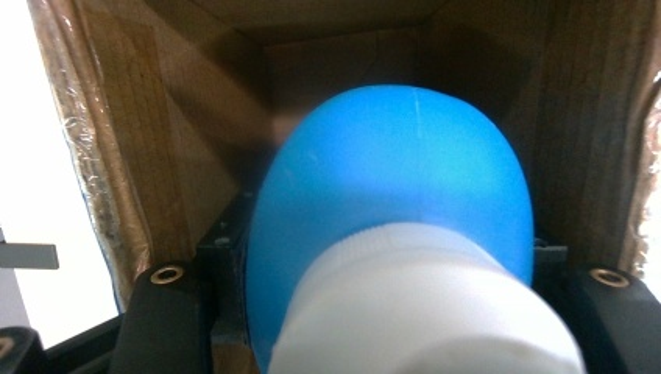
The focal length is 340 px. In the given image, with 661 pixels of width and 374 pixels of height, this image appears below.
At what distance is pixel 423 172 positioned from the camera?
0.08 meters

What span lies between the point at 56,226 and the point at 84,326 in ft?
0.29

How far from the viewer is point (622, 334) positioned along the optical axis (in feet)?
0.20

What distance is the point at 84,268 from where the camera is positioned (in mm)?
266

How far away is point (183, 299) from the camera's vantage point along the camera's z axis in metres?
0.07

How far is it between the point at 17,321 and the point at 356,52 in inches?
13.61

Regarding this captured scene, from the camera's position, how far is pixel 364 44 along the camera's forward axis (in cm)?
20.5

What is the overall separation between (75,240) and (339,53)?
244 mm

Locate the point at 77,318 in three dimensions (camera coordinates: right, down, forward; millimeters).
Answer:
(-210, 109, 278)

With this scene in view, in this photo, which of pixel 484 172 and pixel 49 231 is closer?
pixel 484 172

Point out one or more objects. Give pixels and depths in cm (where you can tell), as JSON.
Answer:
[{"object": "white cap", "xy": [421, 312]}, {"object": "blue bottle", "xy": [390, 173], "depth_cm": 7.5}]

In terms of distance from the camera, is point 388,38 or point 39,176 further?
point 39,176

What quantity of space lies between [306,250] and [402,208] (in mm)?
24

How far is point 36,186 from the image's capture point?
0.820 feet

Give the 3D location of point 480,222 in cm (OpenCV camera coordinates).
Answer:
(3.5, 0.8, 7.9)

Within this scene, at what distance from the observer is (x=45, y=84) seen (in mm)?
230

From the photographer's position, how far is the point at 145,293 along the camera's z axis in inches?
2.89
